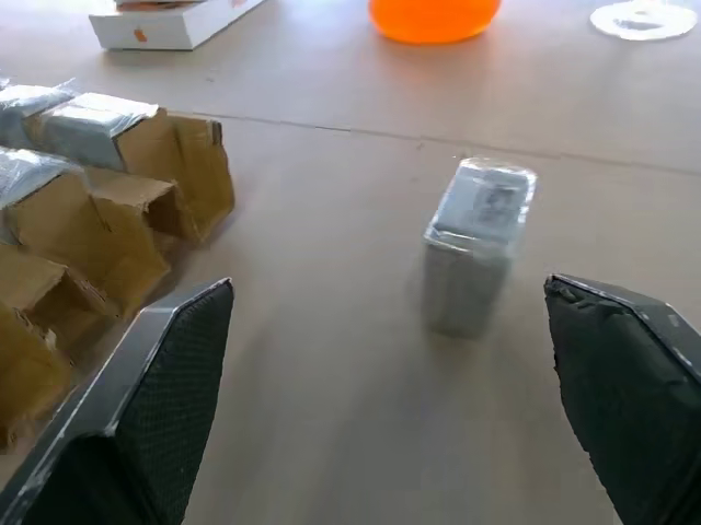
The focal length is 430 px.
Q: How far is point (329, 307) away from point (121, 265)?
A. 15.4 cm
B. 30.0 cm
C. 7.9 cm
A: C
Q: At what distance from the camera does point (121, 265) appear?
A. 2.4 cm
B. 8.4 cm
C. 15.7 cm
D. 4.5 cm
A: C
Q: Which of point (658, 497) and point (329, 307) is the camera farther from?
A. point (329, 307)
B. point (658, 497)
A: A
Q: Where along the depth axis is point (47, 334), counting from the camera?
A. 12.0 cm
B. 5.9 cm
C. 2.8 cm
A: A
